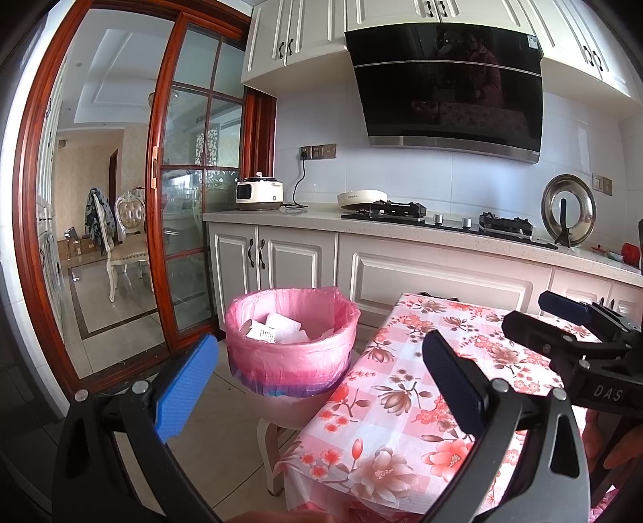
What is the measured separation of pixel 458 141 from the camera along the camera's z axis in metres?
0.936

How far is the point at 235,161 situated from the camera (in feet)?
4.923

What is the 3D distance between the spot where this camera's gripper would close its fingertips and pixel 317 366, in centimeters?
25.8

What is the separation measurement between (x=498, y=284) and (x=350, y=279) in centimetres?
50.6

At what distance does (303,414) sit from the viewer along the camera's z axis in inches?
15.17

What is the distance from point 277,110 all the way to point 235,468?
2028mm

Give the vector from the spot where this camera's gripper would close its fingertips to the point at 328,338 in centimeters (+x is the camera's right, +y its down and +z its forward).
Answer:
(1.2, 7.5, 22.9)

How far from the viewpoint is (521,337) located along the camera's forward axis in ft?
0.344

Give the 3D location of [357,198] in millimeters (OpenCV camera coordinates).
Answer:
(160, -294, 1061)

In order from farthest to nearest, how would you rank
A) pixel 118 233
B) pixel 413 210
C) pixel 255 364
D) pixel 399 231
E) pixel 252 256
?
pixel 118 233 → pixel 252 256 → pixel 413 210 → pixel 399 231 → pixel 255 364

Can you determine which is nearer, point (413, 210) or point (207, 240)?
point (413, 210)

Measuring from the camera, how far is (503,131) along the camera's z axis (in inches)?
30.40

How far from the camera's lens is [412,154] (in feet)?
3.784

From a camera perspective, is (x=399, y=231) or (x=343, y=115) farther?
(x=343, y=115)

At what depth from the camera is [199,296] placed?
4.727ft

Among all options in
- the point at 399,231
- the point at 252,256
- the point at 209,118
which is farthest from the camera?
the point at 209,118

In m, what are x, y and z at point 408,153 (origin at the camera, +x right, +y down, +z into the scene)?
(0.466, -0.590, 1.161)

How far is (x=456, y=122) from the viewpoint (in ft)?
2.864

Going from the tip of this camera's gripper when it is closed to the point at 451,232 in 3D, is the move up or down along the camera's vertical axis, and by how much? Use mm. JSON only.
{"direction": "up", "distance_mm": 126}

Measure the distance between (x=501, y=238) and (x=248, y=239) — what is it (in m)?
0.988

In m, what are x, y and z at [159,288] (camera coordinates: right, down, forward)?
(-0.869, 0.126, 1.130)

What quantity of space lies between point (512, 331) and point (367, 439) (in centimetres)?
23.9

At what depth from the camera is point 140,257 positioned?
1.949 metres

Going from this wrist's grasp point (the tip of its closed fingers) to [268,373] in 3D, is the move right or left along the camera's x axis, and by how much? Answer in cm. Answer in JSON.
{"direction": "left", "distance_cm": 8.0}

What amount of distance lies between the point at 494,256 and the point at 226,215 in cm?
109.7

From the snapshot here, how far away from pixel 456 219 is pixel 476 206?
13.4 centimetres

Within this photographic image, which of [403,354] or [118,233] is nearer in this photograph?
[403,354]
